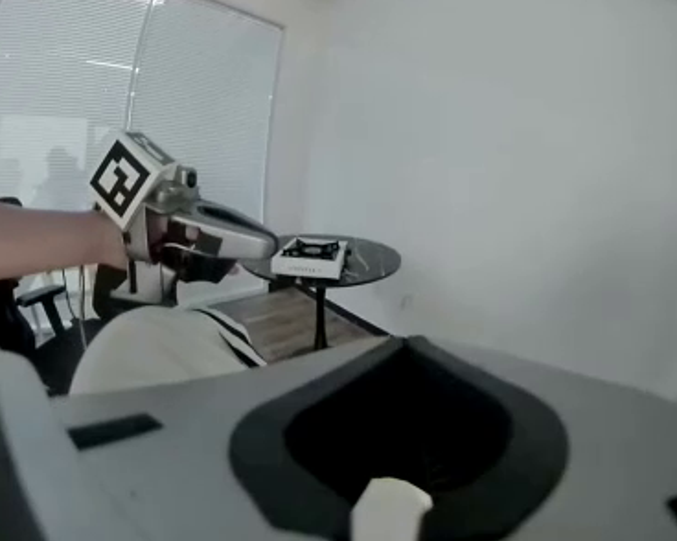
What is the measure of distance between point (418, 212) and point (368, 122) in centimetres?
75.0

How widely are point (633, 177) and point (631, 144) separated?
0.143 metres

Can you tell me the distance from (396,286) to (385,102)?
1235 millimetres

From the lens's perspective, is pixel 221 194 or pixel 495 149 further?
pixel 221 194

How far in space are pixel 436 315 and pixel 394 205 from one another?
73.5cm

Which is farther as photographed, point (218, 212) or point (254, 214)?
point (254, 214)

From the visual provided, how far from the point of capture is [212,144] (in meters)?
2.058

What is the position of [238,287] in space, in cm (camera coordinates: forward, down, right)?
(246.8, 16.7, -86.5)

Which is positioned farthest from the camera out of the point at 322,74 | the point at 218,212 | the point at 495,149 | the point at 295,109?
the point at 295,109

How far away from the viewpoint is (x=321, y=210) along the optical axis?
228.1 cm

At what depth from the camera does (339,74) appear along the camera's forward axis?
1851 millimetres

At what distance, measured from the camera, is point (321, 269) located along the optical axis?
1.107 meters

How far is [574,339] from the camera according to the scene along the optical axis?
104.0cm

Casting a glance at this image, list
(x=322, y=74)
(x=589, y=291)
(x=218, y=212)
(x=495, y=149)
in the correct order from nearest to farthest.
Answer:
(x=218, y=212)
(x=589, y=291)
(x=495, y=149)
(x=322, y=74)

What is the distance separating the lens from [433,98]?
1310mm

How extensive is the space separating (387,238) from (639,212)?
1411 millimetres

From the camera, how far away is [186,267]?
0.285 metres

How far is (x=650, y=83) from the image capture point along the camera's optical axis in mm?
492

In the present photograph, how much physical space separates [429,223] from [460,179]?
0.325 metres

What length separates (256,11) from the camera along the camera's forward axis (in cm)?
174.0

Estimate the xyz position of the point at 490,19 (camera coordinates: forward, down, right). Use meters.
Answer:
(0.915, -1.299, 0.753)

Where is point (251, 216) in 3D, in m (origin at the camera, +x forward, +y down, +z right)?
(2.482, -0.460, -0.793)
